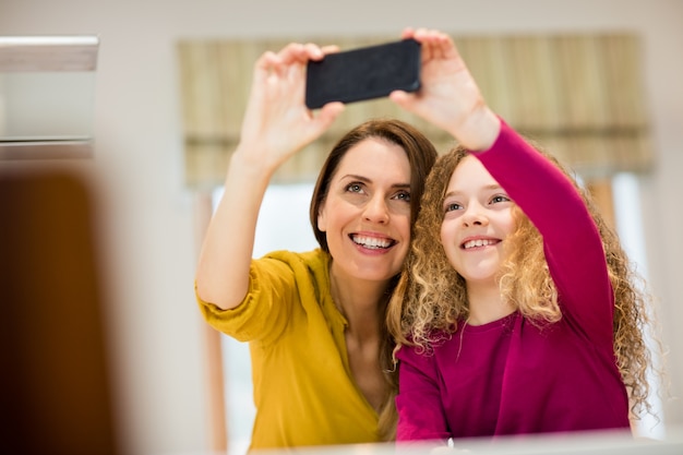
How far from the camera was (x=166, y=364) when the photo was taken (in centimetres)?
322

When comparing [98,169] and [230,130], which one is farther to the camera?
[230,130]

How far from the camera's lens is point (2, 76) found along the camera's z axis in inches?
33.9

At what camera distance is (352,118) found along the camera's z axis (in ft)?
11.2

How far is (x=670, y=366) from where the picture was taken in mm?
3621

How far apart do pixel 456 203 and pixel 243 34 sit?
7.94 ft

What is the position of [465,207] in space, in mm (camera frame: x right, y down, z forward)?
(173, -27, 1183)

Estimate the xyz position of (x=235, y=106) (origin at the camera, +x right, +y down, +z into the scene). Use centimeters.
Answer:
(-42, -47, 331)

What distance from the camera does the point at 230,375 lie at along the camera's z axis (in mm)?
3260

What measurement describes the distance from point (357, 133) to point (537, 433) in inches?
22.3

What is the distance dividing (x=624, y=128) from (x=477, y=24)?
767 millimetres

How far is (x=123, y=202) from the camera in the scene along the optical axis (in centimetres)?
328

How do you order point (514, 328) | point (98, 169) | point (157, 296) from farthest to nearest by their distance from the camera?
point (157, 296), point (514, 328), point (98, 169)

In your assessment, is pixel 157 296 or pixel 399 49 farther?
pixel 157 296

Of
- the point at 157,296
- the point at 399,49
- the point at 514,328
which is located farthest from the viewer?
the point at 157,296

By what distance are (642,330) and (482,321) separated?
232 millimetres

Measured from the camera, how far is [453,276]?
4.05 ft

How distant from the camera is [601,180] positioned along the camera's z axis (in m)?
3.59

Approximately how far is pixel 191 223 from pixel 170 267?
0.63ft

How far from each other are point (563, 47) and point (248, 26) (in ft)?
4.38

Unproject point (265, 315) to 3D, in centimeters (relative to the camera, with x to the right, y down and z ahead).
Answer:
(-11, 12, 119)

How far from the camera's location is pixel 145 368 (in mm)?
3219
